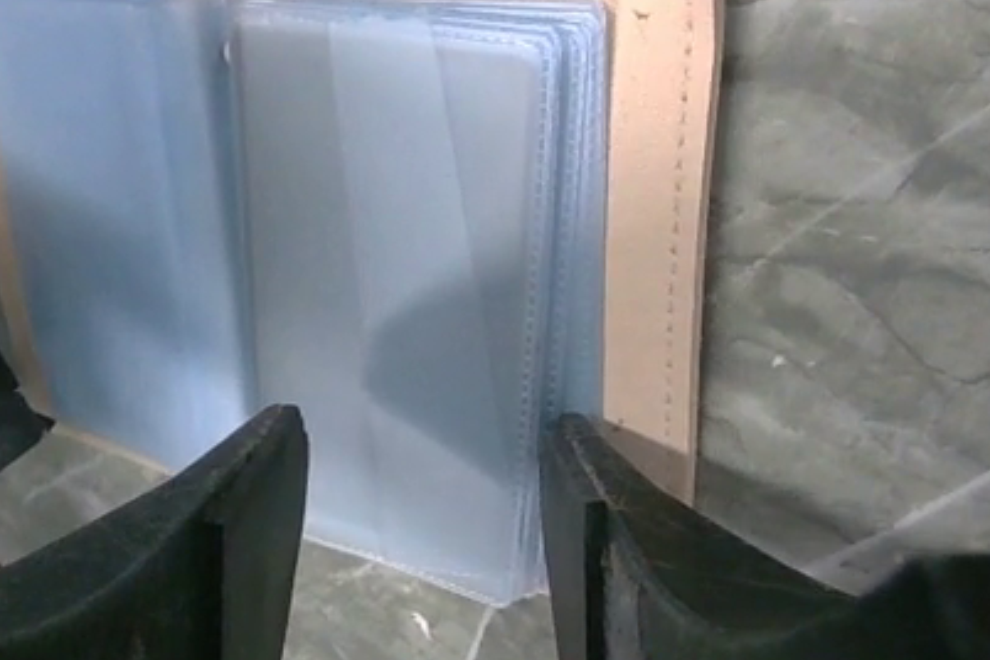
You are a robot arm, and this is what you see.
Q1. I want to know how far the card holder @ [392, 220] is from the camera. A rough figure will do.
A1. ~15 centimeters

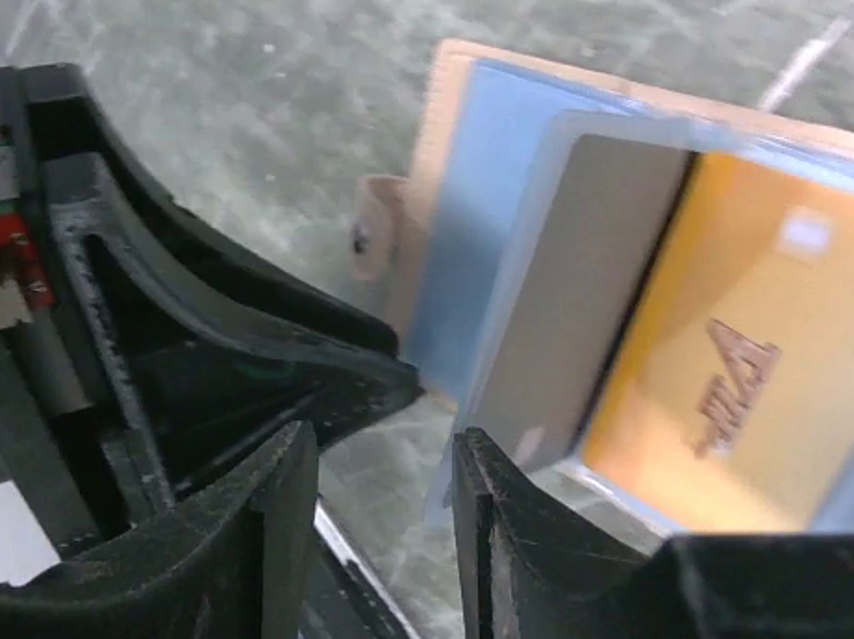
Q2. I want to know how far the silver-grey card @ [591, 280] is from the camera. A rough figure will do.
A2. ~15 centimeters

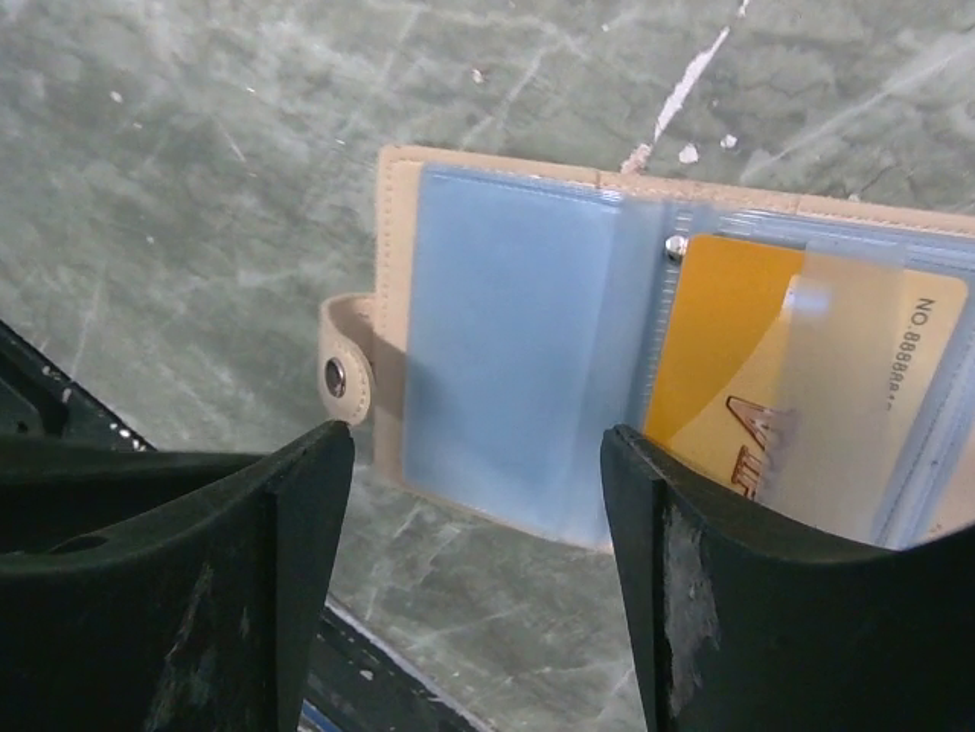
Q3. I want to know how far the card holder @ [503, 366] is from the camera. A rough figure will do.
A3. ~16 centimeters

